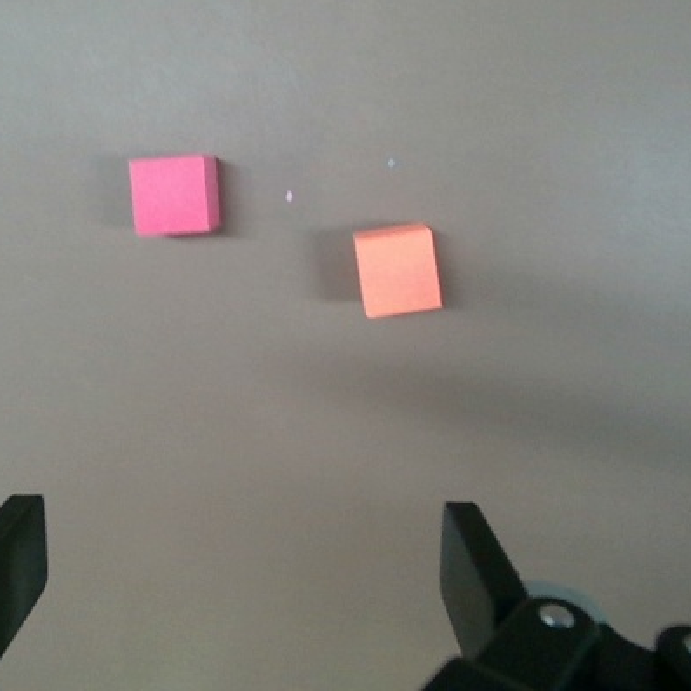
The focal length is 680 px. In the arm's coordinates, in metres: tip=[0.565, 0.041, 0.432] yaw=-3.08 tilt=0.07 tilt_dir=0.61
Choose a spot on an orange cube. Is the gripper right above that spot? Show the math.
Orange cube: pixel (395, 256)
Spot straight below the gripper: (305, 290)
Offset right in the image ~ 0.073 m
Offset up in the image ~ 0.034 m
Image right, in the arm's axes = (cos(yaw), sin(yaw)) = (cos(-3.08), sin(-3.08)) = (-0.998, -0.062)
Image up, in the arm's axes = (-sin(yaw), cos(yaw)) = (0.062, -0.998)
Move = offset right * image right + offset up * image up = 0.073 * (-0.998, -0.062) + 0.034 * (0.062, -0.998) = (-0.071, -0.038) m
Target = tip + move = (0.565, 0.041) + (-0.071, -0.038) = (0.494, 0.003) m
Distance to move = sqrt((-0.071)**2 + (-0.038)**2) = 0.081 m
Lined up (within 0.02 m)? 0.081 >= 0.02, so no
